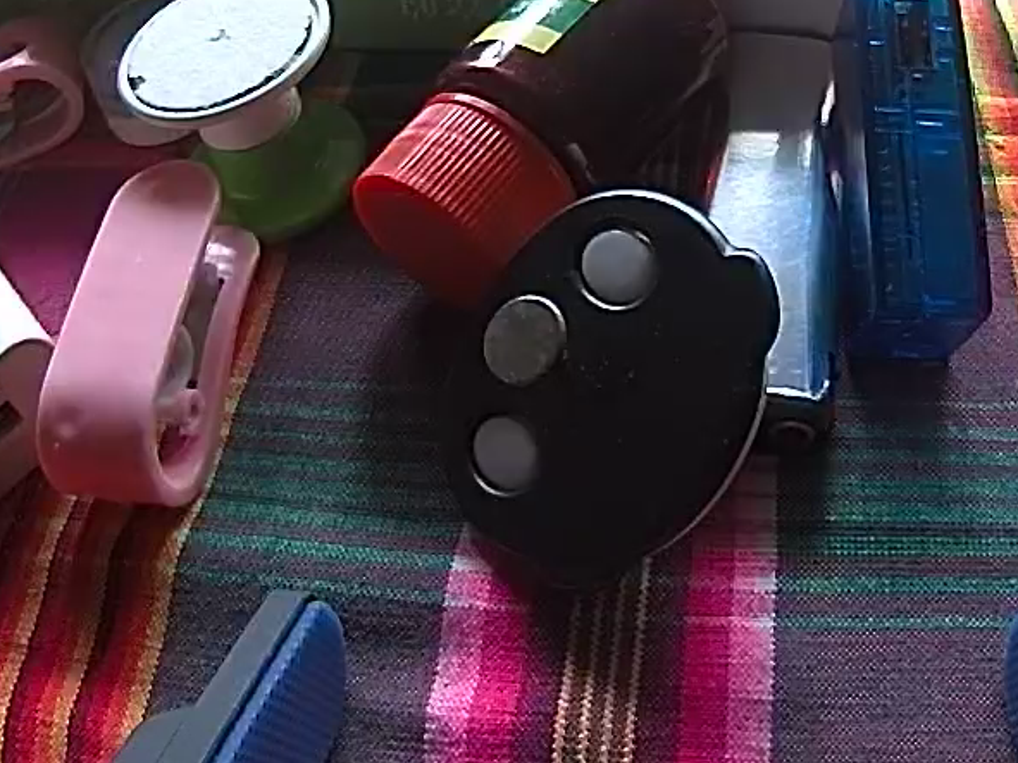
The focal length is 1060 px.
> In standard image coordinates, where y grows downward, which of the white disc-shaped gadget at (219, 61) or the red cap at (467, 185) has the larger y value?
the red cap
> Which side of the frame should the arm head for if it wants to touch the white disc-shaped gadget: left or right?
left
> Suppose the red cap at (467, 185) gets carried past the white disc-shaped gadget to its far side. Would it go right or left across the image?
left
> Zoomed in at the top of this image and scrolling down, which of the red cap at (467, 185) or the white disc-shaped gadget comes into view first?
the white disc-shaped gadget
